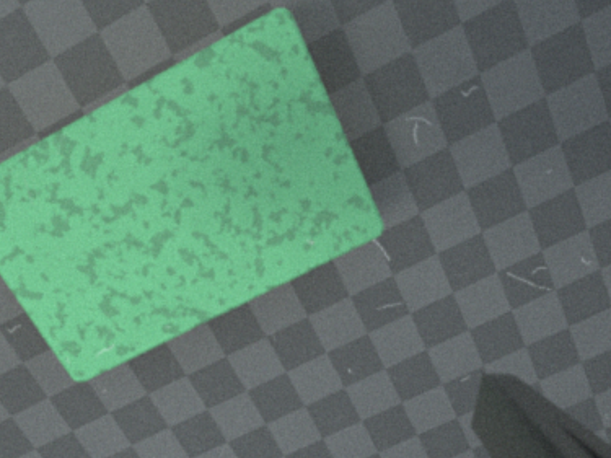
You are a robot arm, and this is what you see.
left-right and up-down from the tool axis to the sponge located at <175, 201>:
left 0.8 cm / up 0.4 cm
